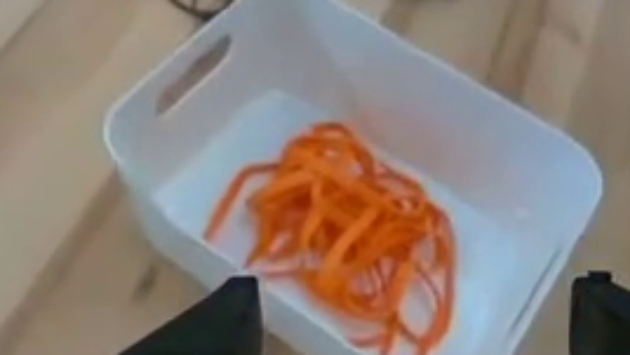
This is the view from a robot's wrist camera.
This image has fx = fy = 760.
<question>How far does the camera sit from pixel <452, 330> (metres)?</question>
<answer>The depth is 0.373 metres.</answer>
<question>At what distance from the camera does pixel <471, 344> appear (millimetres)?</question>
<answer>I'd say 368 millimetres.</answer>
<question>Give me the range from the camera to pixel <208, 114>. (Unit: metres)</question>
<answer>0.408 metres or so.</answer>
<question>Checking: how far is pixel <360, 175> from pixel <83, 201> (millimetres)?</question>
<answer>About 144 millimetres.</answer>
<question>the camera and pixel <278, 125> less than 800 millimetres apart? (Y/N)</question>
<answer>Y</answer>
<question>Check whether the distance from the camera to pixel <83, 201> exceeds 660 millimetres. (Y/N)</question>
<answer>N</answer>
